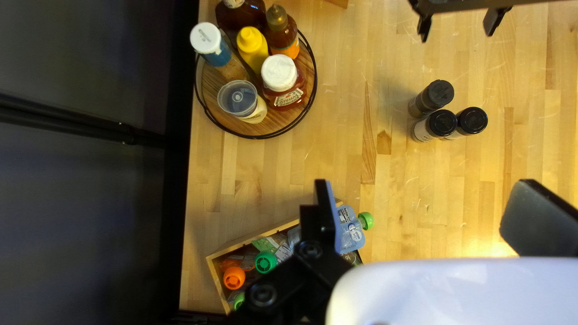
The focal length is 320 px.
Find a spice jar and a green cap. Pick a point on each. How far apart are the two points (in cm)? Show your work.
Spice jar: pixel (436, 125), depth: about 51.7 cm
Green cap: pixel (265, 260), depth: about 48.9 cm
Gap in the image plane: about 34.9 cm
Depth gap = 51.7 - 48.9 = 2.8 cm
Total distance = sqrt(gap in the image plane^2 + depth gap^2) = sqrt(34.9^2 + 2.8^2) = 35.0 cm
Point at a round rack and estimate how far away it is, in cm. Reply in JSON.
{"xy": [280, 121], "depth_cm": 62.4}
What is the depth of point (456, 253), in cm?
60.9
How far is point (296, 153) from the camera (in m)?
0.644
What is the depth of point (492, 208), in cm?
60.6
